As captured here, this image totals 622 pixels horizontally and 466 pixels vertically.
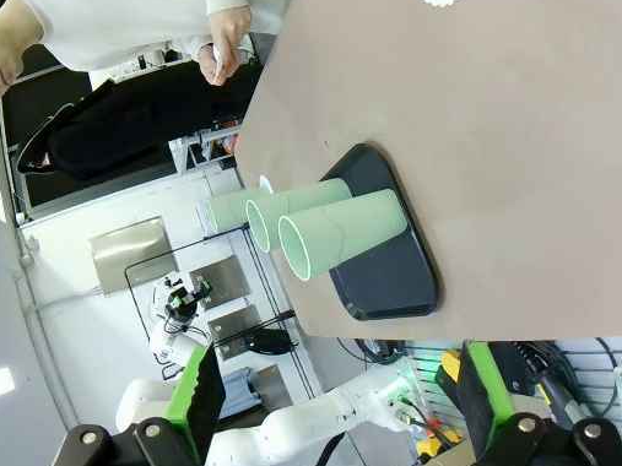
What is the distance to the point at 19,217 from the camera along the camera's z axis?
150.79 inches

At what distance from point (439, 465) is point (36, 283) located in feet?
13.915

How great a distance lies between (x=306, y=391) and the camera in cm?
441.2

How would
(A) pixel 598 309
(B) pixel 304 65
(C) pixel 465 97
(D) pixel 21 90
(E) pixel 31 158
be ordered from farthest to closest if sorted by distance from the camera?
(D) pixel 21 90 → (E) pixel 31 158 → (B) pixel 304 65 → (C) pixel 465 97 → (A) pixel 598 309

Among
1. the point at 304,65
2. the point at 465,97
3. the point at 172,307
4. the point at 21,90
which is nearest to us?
the point at 465,97

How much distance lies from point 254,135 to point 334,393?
0.662 m

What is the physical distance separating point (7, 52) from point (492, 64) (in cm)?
78.3

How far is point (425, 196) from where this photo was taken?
548 mm

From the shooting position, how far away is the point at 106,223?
4146mm

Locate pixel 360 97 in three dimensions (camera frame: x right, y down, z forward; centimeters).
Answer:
(6.8, -19.0, 60.2)

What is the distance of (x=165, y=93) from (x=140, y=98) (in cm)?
14.0

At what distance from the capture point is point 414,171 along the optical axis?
548mm

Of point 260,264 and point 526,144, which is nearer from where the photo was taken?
point 526,144

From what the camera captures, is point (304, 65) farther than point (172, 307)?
No

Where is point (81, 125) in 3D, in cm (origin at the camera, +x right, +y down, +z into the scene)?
(-125.1, -57.8, 215.8)

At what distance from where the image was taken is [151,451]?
0.292 feet

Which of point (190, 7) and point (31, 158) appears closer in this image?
point (190, 7)

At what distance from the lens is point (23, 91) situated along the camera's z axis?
154.32 inches

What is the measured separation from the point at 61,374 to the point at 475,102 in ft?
14.419

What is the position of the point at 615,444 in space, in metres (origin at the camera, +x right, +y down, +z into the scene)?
(0.071, 0.050, 0.078)

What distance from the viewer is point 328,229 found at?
53.9 cm

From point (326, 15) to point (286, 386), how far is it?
4232 mm

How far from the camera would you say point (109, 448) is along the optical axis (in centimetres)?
9.3
